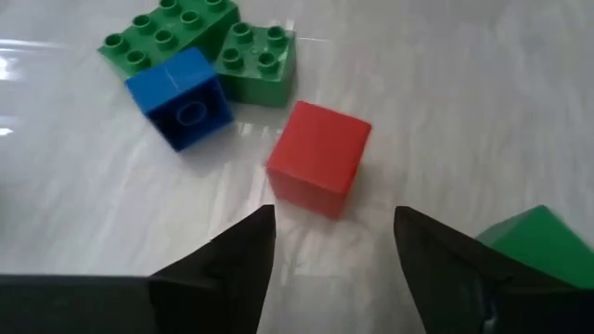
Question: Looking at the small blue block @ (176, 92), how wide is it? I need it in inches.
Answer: Approx. 1.2 inches

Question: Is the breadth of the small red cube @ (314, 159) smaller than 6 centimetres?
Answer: Yes

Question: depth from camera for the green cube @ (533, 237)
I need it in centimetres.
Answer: Approx. 9.0 centimetres

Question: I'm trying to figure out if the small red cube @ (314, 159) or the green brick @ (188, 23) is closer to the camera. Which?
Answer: The small red cube

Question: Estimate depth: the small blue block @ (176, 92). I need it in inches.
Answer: Approx. 4.4 inches

